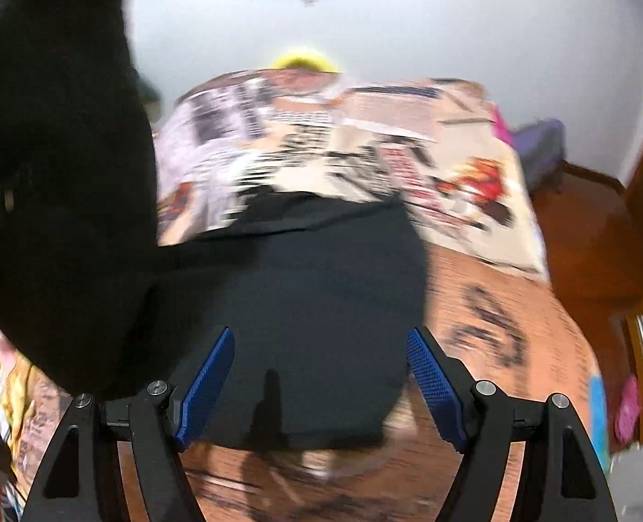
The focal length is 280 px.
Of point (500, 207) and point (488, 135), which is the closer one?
point (500, 207)

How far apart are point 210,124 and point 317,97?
0.24 metres

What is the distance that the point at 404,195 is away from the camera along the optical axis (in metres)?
0.37

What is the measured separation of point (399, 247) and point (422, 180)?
23.5 centimetres

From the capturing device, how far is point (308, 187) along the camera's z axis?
1.039ft

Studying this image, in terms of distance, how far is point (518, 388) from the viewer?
0.514 ft

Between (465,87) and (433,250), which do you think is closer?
(433,250)

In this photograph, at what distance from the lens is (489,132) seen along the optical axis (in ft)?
1.54

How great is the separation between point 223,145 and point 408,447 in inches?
20.37

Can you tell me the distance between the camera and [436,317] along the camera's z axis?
194mm

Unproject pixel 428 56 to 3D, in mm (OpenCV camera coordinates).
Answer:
(478, -908, 941)

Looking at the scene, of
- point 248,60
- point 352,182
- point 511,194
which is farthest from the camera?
point 248,60

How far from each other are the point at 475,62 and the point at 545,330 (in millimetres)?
1294

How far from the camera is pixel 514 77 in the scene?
2.883ft

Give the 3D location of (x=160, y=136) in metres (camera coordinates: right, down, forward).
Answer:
(-0.355, -0.275, 0.503)

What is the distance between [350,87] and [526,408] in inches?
24.59

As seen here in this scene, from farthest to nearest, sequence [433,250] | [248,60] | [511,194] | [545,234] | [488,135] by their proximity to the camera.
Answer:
1. [248,60]
2. [545,234]
3. [488,135]
4. [511,194]
5. [433,250]

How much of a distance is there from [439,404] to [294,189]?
278 millimetres

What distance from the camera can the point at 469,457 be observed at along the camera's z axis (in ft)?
0.15

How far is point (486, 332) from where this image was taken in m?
0.18

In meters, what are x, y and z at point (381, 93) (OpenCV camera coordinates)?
(0.125, -0.345, 0.496)

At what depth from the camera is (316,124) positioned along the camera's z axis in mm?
499

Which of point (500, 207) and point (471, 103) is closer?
point (500, 207)
